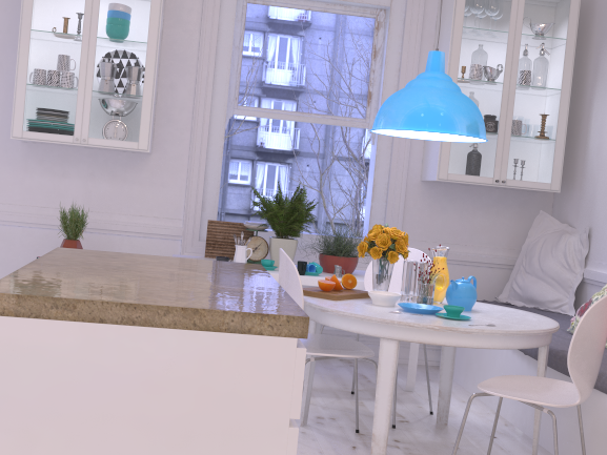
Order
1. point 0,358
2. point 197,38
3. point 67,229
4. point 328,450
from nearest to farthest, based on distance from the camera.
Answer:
point 0,358
point 328,450
point 67,229
point 197,38

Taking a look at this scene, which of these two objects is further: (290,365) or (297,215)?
(297,215)

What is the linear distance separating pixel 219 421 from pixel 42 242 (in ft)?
14.4

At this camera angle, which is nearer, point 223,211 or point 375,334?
point 375,334

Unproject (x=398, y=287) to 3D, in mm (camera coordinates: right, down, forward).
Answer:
(508, 322, 5011)

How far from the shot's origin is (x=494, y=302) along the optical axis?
6.11 metres

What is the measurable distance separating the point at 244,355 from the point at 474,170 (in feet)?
14.0

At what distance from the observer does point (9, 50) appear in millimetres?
5895

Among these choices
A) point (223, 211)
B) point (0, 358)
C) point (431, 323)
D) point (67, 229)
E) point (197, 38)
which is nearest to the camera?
point (0, 358)

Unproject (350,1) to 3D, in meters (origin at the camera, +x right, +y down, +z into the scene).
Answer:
(0.31, -1.50, 6.19)

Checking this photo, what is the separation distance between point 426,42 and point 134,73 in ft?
6.46

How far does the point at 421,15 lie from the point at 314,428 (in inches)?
122

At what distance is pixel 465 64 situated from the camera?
231 inches

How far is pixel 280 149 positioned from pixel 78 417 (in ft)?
25.4

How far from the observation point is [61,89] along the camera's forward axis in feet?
18.2

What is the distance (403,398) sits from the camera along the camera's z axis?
5162 mm

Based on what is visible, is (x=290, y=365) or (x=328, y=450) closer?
(x=290, y=365)

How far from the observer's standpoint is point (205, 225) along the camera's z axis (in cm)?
615

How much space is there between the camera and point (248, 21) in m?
6.23

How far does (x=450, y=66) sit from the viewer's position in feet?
19.2

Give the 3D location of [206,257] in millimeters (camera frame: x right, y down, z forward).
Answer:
(-601, 189, 5790)

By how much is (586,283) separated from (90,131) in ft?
10.4

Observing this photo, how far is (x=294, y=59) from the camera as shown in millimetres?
6277
